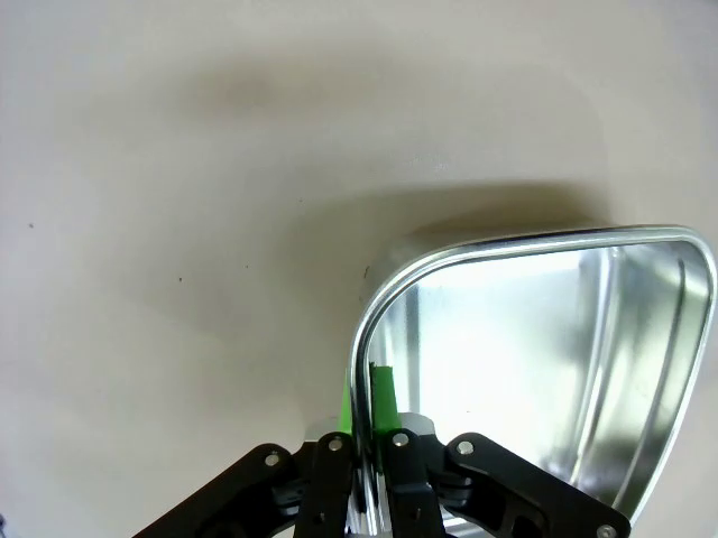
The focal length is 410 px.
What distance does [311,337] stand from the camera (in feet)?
0.515

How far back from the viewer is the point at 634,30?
0.126 meters

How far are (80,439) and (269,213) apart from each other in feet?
0.527

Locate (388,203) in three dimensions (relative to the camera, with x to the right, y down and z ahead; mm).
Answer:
(10, -25, 143)

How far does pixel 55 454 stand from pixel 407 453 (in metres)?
0.207

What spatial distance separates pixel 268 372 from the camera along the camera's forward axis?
161 millimetres

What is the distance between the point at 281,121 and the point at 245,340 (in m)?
0.084

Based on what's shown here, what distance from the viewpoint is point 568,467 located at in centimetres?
19.1

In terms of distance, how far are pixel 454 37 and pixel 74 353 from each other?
0.205 meters

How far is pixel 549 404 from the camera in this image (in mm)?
177

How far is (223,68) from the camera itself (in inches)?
4.83

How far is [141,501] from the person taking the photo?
0.598ft

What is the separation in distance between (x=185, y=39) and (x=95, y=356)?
13.6 cm

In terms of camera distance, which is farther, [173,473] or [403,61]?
[173,473]

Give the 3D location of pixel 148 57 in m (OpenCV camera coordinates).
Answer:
(-0.076, -0.078, 0.118)

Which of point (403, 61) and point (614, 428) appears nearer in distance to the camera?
point (403, 61)

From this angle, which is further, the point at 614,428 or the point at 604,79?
the point at 614,428

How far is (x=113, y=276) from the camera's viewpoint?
5.59 inches

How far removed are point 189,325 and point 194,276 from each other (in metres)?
0.021

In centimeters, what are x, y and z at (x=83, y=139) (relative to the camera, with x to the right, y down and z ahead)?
(-10.6, -5.2, 12.4)

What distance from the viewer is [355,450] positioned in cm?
10.7
